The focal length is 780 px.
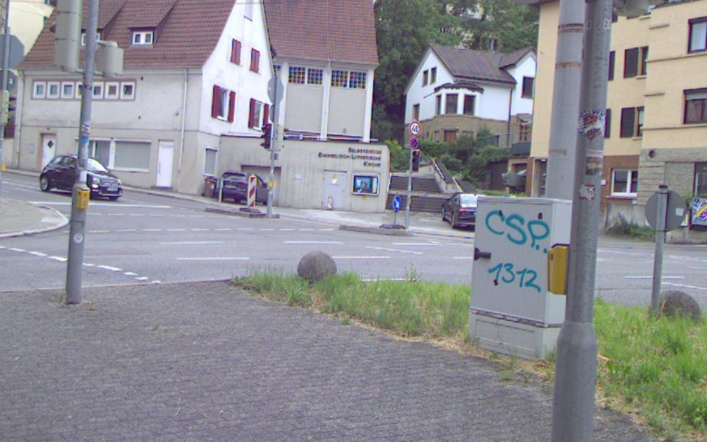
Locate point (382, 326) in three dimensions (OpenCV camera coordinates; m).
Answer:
(0.25, 0.95, 7.50)

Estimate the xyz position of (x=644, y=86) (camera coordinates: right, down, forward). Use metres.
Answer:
(13.25, -5.96, 37.94)

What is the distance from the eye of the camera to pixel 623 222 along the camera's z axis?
117 feet

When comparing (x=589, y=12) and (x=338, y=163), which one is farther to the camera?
(x=338, y=163)

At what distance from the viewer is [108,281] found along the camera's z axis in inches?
353

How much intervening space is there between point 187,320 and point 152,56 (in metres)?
34.3

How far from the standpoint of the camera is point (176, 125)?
127 ft

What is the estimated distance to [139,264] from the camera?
421 inches

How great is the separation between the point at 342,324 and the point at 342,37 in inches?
2060

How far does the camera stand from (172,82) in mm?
38813

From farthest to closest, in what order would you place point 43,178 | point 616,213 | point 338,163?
point 338,163 → point 616,213 → point 43,178

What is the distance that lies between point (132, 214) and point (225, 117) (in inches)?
851

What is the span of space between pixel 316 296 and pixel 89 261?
12.6 feet

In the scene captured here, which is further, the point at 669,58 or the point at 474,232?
the point at 669,58

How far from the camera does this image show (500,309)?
22.7 ft

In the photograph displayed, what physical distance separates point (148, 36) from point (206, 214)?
21848 mm

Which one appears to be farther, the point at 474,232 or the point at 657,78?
the point at 657,78

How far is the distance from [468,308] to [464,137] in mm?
52723

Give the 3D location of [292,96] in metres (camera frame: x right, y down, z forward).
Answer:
(-4.52, -8.71, 56.44)

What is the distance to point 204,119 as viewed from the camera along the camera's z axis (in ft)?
129

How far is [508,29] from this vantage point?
6.84 m

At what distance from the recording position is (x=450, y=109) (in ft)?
208

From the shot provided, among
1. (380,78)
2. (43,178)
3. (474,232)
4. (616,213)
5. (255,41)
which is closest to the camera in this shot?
(474,232)
